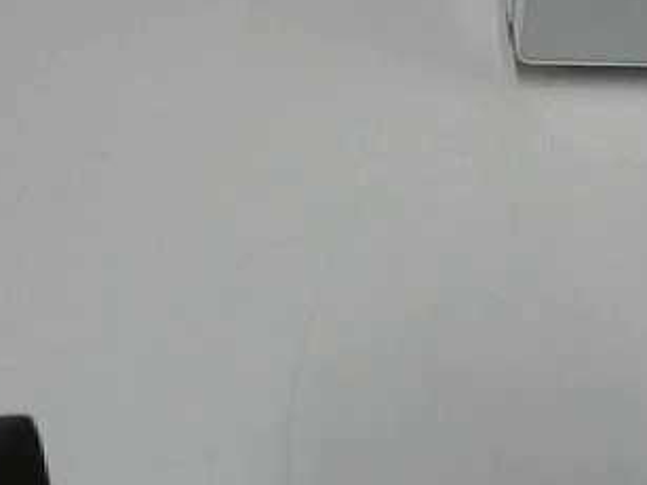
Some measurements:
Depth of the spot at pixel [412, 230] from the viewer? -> Somewhere near 479 millimetres.
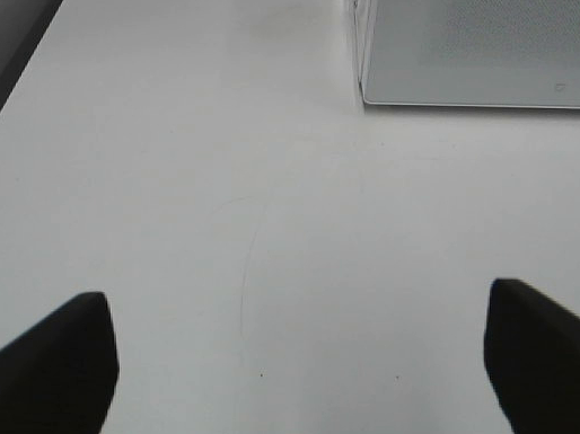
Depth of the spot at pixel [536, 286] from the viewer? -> Somewhere near 419 millimetres.
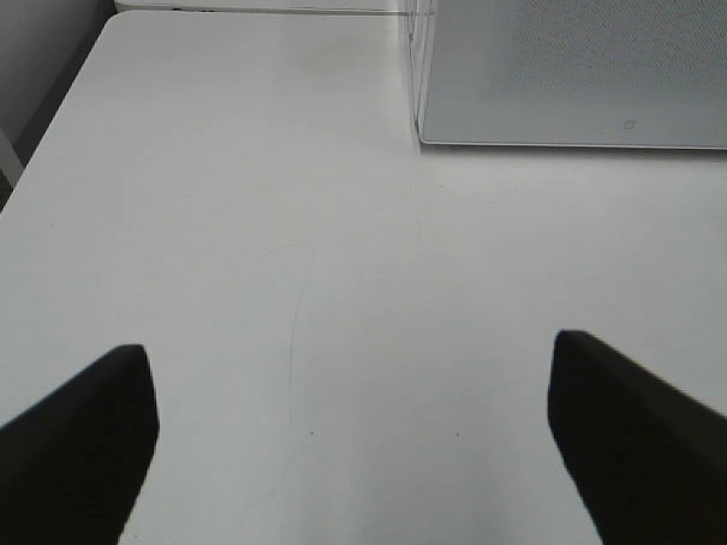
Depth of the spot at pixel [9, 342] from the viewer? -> Somewhere near 416 millimetres.
